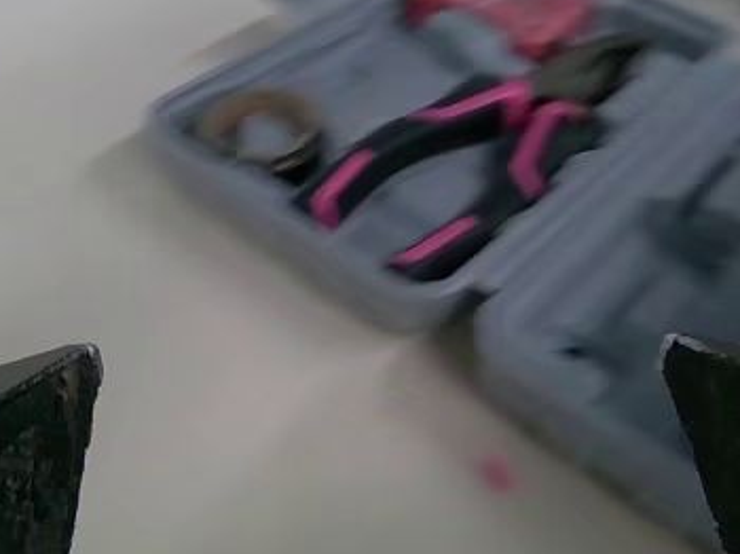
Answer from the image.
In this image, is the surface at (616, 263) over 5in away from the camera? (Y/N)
Y
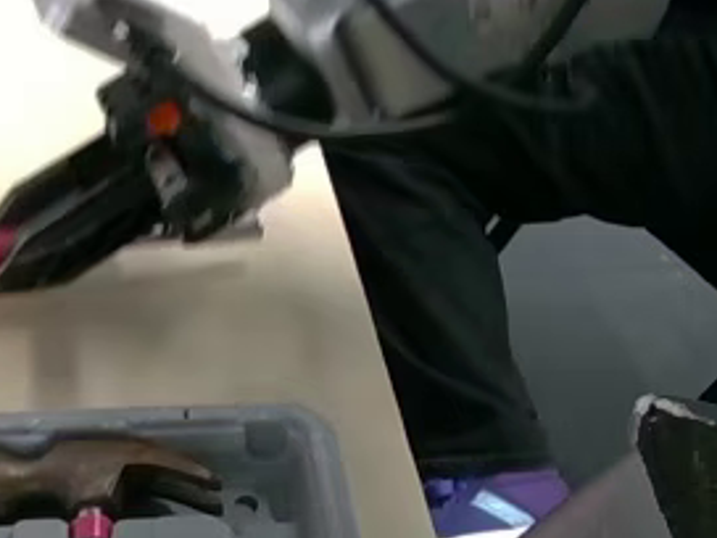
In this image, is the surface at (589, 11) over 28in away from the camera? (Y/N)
N
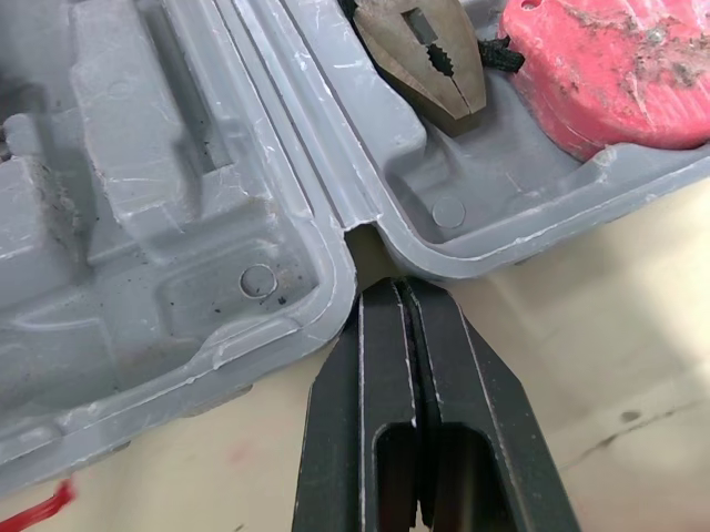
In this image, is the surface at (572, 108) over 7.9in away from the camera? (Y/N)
N
